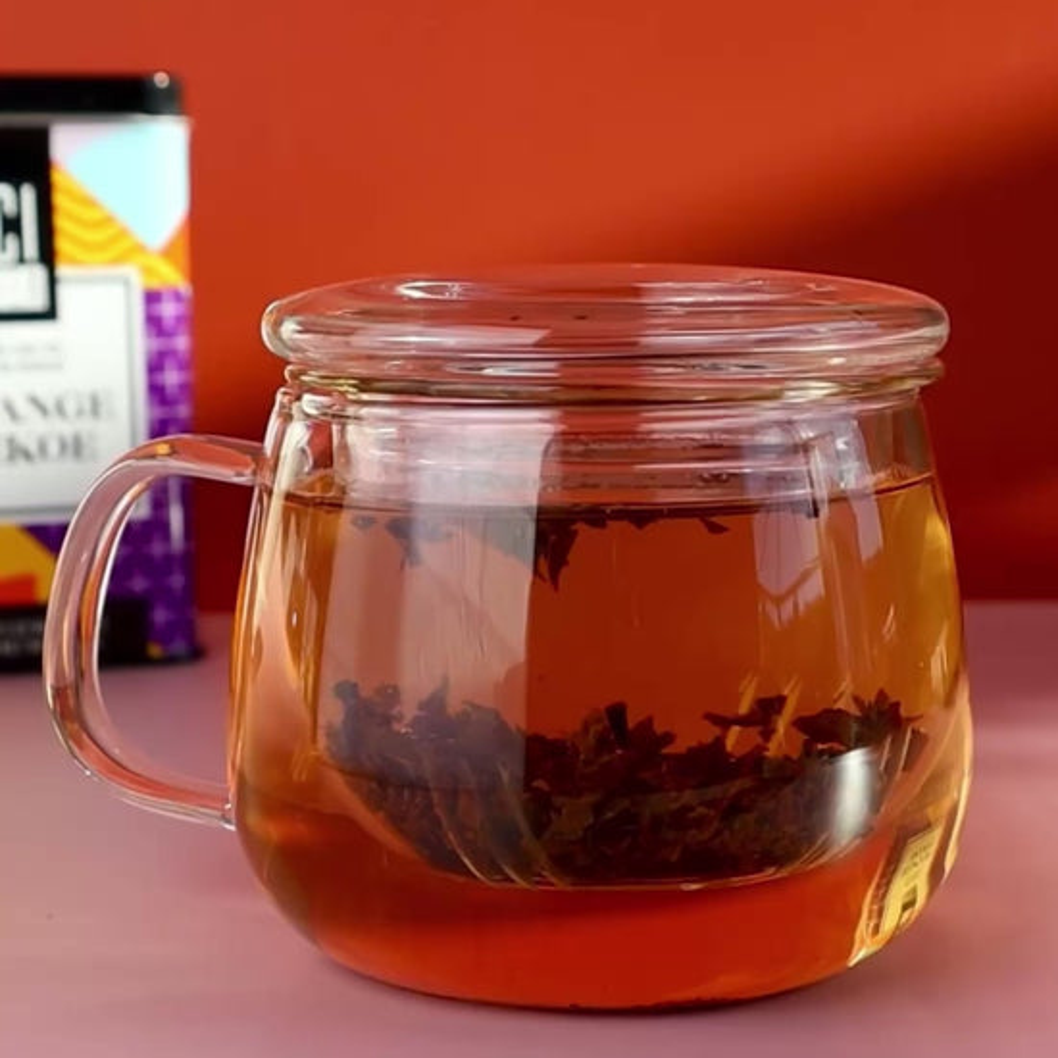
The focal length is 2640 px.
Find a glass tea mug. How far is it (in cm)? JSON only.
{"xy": [578, 635], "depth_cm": 34.5}
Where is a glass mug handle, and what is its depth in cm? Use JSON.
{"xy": [85, 620], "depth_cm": 38.7}
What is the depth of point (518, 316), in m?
0.350
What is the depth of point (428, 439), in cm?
35.5
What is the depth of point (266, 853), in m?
0.369
